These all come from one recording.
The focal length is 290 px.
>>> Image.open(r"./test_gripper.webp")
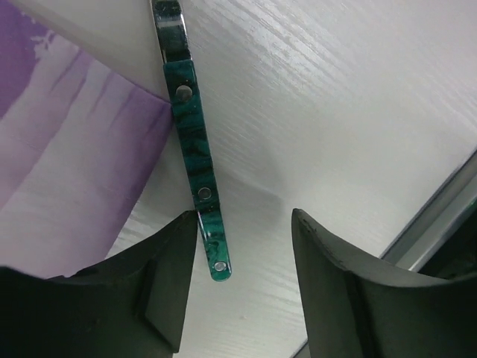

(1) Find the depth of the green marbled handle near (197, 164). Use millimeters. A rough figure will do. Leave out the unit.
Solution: 132
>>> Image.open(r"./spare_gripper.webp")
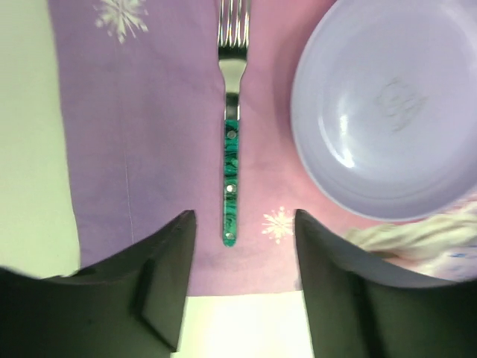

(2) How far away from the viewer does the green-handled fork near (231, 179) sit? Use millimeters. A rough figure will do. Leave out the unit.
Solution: 251
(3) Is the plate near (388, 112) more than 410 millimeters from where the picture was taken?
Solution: No.
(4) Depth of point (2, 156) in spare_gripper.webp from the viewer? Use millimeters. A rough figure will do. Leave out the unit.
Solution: 237
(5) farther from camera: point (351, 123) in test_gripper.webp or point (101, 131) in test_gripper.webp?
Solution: point (351, 123) in test_gripper.webp
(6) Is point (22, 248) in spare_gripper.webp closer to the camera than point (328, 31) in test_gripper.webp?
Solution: No.
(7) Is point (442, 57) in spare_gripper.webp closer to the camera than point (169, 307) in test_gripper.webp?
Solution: No.
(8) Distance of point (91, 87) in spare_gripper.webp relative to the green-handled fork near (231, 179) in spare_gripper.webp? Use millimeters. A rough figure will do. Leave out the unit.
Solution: 133
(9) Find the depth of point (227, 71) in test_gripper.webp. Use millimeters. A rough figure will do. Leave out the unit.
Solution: 123
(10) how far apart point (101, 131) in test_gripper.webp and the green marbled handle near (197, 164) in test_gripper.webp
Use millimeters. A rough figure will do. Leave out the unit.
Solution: 42
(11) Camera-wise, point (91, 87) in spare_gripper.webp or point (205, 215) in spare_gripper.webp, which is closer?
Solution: point (91, 87) in spare_gripper.webp
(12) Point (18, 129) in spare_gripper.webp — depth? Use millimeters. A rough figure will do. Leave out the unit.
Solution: 232
